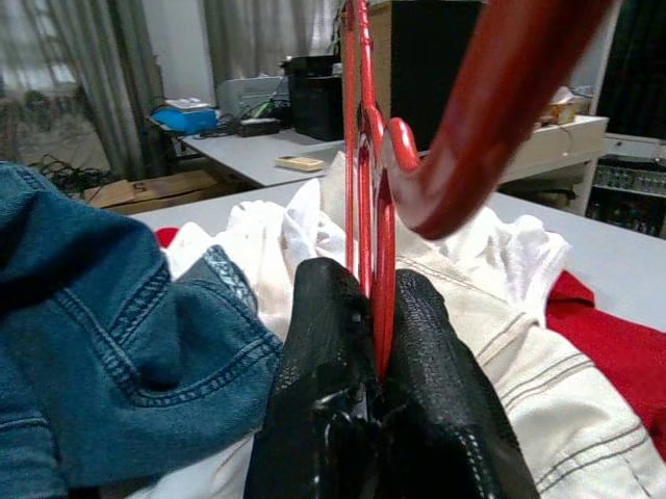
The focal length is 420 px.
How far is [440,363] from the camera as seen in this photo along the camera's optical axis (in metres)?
0.060

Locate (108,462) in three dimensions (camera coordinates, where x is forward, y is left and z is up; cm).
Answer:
(17.6, 9.6, -9.1)

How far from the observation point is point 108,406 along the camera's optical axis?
0.176 m

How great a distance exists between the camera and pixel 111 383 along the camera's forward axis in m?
0.179

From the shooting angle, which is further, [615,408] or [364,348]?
[615,408]

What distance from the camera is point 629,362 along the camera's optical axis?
12.21 inches

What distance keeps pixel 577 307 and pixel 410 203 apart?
0.390 m

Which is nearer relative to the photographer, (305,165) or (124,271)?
(124,271)

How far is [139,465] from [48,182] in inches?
5.48

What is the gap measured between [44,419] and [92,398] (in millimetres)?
23

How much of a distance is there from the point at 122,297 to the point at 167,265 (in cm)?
2.6

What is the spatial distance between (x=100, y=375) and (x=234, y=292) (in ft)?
0.251

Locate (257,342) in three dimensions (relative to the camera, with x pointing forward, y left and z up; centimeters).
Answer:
(21.7, 4.1, -5.0)

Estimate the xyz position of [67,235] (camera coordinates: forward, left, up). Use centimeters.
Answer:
(19.8, 12.8, 0.5)

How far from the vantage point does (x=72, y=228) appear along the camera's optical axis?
199mm

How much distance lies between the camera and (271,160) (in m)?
1.020

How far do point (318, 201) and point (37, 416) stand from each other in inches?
10.50

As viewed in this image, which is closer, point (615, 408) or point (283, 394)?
point (283, 394)

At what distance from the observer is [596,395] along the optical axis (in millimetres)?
221

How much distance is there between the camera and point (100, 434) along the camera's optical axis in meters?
0.175

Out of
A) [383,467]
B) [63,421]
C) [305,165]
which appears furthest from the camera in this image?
[305,165]

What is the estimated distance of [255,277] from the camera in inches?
12.55

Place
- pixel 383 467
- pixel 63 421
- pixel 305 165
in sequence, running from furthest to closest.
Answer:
pixel 305 165 → pixel 63 421 → pixel 383 467
